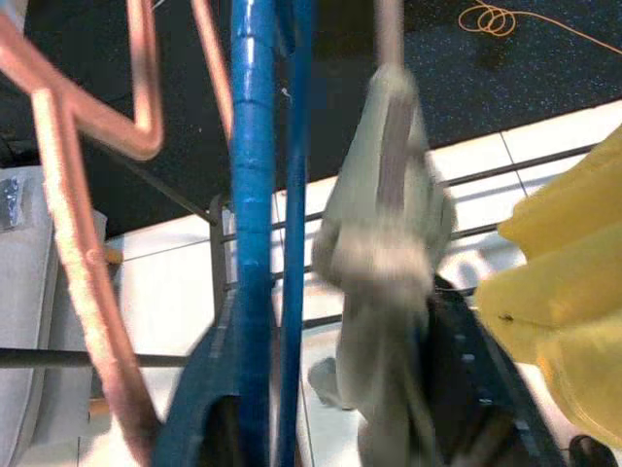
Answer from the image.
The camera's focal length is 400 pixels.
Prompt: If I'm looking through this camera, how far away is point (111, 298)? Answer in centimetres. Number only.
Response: 9.9

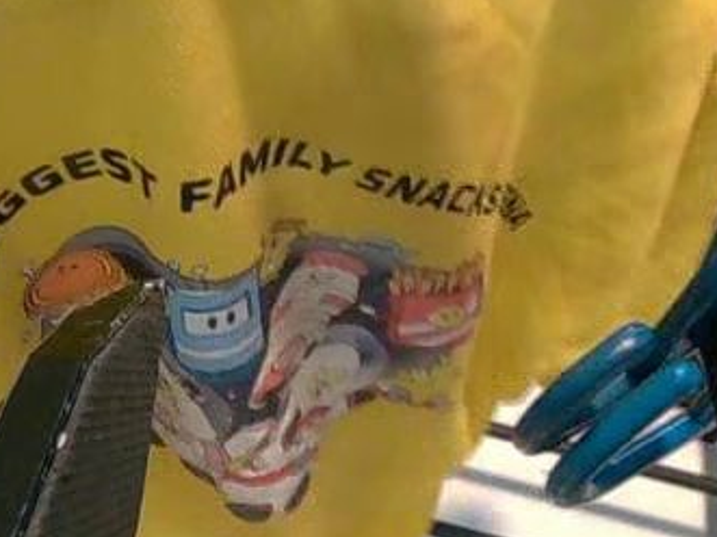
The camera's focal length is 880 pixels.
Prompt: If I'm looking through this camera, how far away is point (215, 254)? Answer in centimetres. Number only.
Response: 28.8

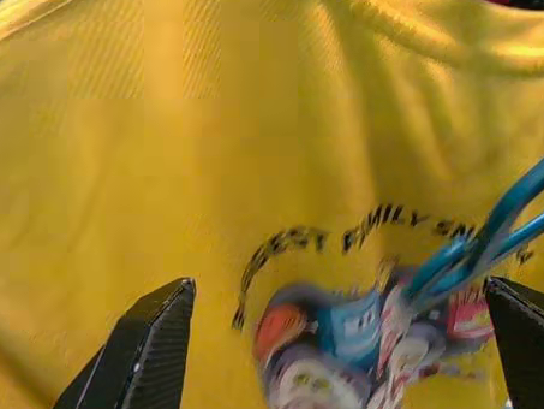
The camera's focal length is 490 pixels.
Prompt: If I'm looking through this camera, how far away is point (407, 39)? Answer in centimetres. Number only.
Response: 18.8

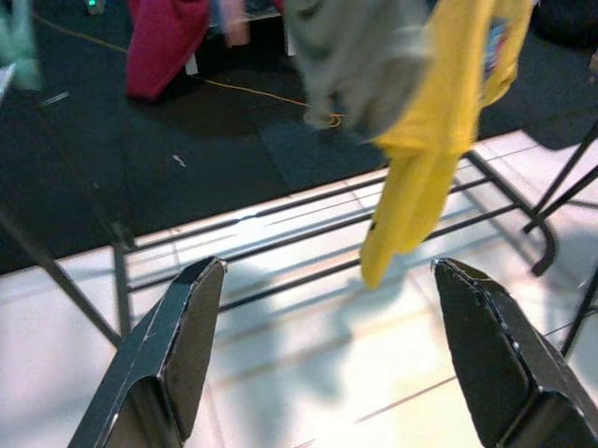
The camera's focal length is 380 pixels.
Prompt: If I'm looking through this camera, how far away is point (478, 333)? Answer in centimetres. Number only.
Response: 8.4

